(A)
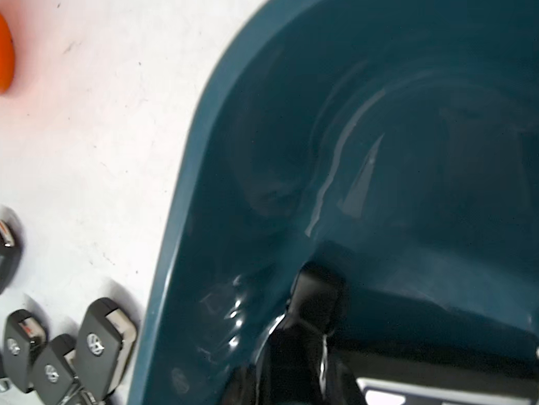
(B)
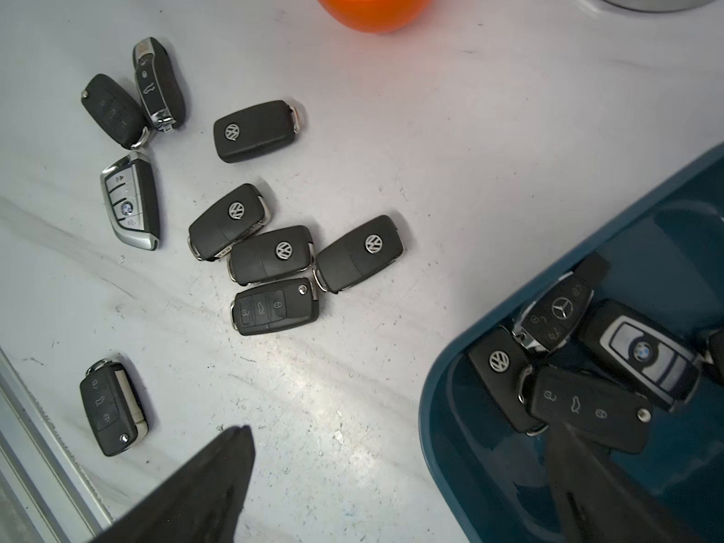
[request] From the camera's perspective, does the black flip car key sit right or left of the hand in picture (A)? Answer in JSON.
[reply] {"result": "left"}
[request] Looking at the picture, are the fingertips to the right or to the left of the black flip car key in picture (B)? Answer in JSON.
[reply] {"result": "right"}
